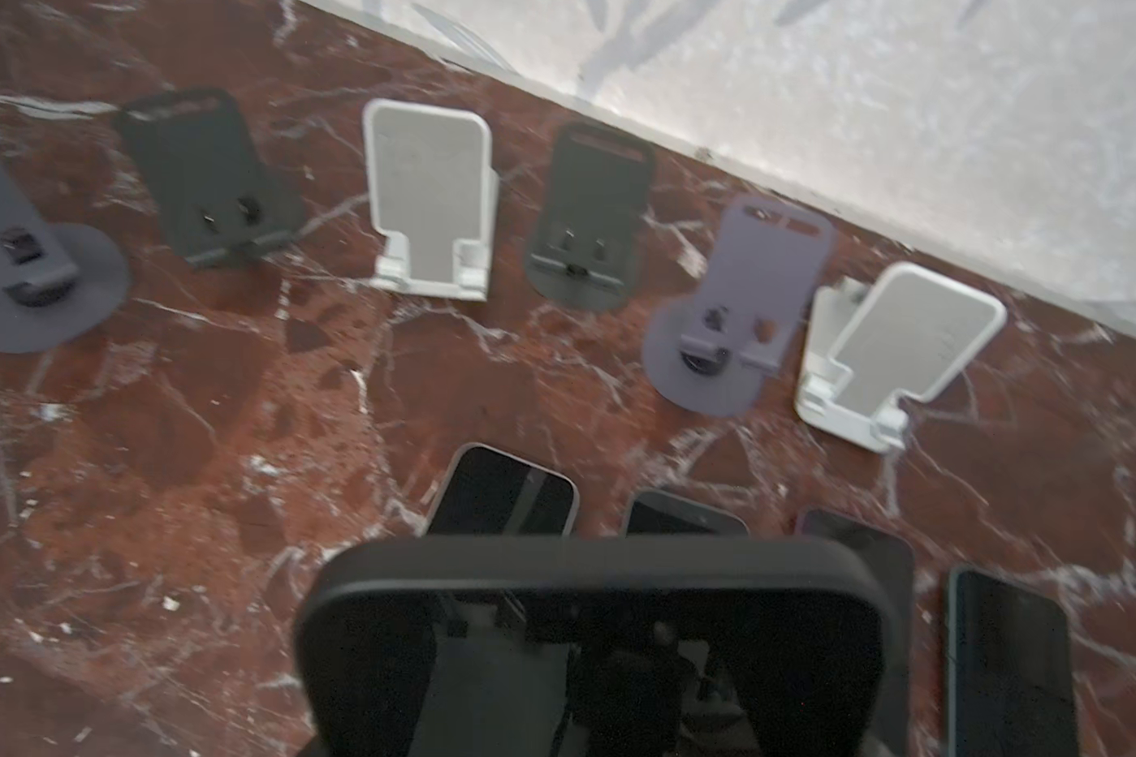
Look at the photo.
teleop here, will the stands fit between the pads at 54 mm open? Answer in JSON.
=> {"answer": false}
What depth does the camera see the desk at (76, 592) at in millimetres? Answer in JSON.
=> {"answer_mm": 259}
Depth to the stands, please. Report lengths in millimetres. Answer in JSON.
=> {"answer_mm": 316}
